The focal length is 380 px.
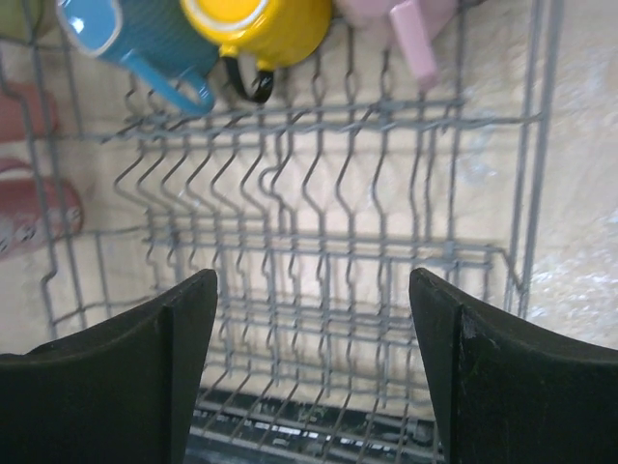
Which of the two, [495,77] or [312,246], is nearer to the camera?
[495,77]

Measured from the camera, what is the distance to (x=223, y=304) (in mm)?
422

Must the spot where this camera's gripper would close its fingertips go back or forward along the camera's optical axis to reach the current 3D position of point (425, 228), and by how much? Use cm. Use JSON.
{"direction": "forward", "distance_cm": 17.9}

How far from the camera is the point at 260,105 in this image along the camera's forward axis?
1.145 feet

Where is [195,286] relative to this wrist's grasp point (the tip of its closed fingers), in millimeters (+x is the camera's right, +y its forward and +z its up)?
(-38, -27, 0)

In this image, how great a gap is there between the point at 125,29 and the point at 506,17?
0.27m

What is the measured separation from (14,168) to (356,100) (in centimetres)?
34.2

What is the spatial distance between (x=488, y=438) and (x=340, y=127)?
28.2cm

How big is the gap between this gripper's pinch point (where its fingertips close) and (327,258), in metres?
0.22

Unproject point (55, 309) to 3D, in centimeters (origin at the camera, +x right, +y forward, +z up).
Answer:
(-36.8, 53.1, -10.3)

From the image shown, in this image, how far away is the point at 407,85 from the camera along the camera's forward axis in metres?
0.30

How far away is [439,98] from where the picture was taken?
300 mm

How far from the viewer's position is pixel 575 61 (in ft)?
0.87

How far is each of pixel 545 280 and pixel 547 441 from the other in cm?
28.4

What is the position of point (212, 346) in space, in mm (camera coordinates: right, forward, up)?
(-121, 446, -129)

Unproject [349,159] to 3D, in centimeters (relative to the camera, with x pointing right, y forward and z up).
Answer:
(3.0, 33.5, 6.9)

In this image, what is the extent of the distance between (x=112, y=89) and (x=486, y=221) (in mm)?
398

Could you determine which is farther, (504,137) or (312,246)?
(312,246)

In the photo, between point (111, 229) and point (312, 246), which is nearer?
point (312, 246)

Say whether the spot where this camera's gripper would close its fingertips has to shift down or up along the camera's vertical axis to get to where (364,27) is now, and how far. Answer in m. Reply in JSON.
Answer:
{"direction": "up", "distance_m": 0.157}

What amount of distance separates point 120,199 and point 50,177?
0.328 feet

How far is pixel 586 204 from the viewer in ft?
0.93

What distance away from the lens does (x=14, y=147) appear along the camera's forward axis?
47.7cm

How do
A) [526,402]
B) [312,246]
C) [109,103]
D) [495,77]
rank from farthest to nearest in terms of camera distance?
1. [109,103]
2. [312,246]
3. [495,77]
4. [526,402]

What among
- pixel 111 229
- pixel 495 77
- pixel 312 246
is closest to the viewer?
pixel 495 77

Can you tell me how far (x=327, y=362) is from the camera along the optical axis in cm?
39.3

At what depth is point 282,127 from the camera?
1.128ft
